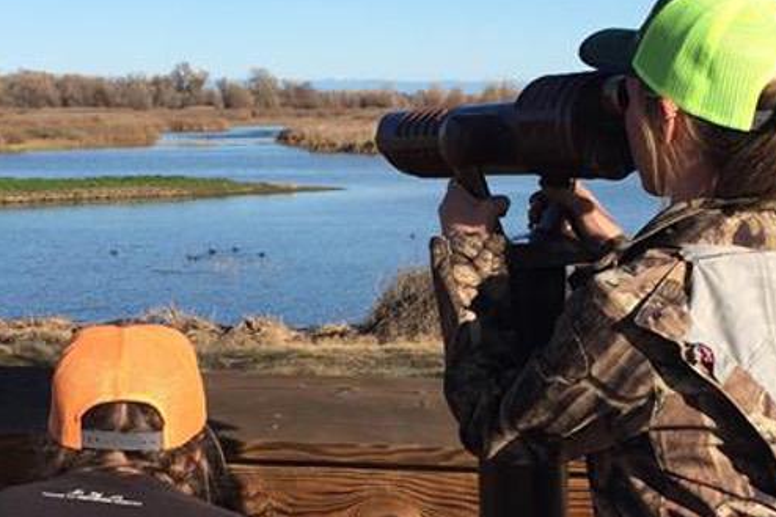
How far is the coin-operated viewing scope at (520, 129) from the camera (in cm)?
180.3
